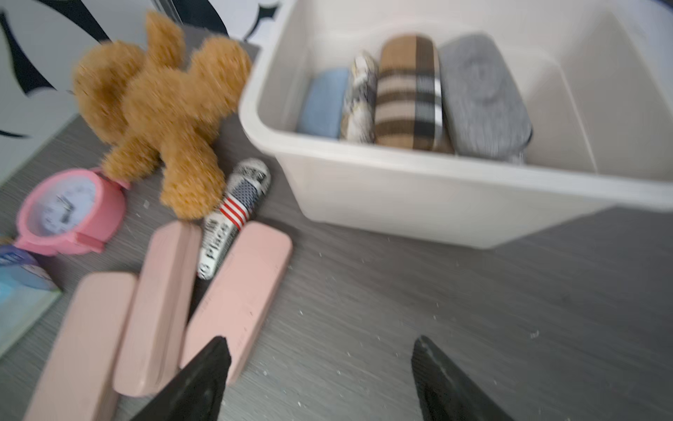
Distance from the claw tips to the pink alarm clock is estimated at 40.5 centimeters.
